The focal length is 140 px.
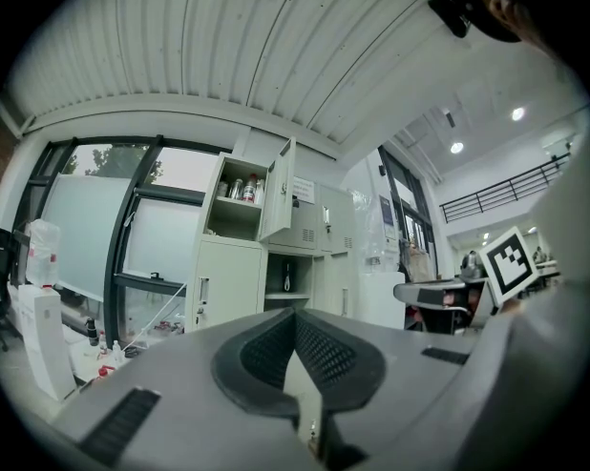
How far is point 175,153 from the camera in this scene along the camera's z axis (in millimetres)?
1224

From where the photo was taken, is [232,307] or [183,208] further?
[183,208]

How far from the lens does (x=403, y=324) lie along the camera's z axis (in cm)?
91.8

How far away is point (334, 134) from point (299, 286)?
1801 millimetres

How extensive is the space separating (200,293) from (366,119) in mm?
2062

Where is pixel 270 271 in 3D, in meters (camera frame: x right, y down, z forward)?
(-0.168, 0.248, 0.973)

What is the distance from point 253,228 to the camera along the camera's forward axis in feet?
3.436

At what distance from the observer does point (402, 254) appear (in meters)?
1.964

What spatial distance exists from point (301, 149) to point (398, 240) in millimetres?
1969

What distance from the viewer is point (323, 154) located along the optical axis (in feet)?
5.555

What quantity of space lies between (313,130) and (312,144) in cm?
21.1

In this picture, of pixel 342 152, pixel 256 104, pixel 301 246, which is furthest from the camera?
pixel 342 152

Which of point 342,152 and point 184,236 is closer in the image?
point 184,236

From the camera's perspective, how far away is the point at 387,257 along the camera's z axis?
1783 millimetres

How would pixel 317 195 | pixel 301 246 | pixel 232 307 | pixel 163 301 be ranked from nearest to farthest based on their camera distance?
pixel 232 307 < pixel 301 246 < pixel 317 195 < pixel 163 301

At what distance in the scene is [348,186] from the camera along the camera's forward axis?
5.759 ft

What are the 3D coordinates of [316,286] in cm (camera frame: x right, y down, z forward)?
(10.8, 25.7, 70.0)

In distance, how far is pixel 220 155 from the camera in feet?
2.132

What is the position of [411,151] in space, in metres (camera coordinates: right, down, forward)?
(3.863, -2.797, 3.626)

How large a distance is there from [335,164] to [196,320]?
80.10 inches

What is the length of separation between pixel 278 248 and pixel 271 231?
164 mm

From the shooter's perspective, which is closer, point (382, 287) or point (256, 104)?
point (382, 287)

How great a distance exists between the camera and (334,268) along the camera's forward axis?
607 mm
